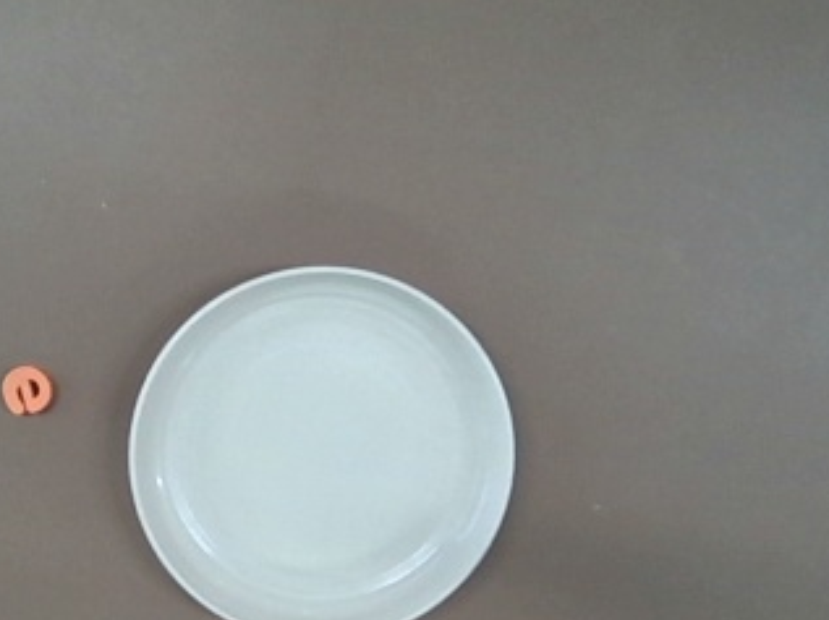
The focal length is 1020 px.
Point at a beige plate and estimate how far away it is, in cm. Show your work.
Pixel: (322, 453)
Opposite edges: (129, 456), (516, 456)
Apparent size = 516 - 129 = 387 px
Physical size: about 20.0 cm
Distance from the camera = focal length * physical size / apparent size = 1020 * 20.0 / 387 = 52.7 cm
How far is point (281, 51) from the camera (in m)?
0.504
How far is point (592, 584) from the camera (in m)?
0.559
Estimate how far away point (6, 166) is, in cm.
51.8
